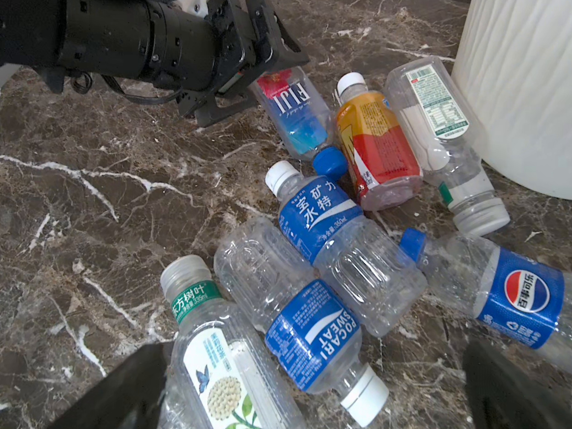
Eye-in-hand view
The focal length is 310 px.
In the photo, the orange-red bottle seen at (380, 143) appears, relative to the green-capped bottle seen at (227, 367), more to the right.
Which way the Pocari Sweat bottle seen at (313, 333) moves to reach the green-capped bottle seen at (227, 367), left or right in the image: left.
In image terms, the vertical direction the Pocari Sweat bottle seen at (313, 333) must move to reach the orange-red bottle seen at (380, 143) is up.
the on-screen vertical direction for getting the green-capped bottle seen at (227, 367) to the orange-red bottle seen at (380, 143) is up
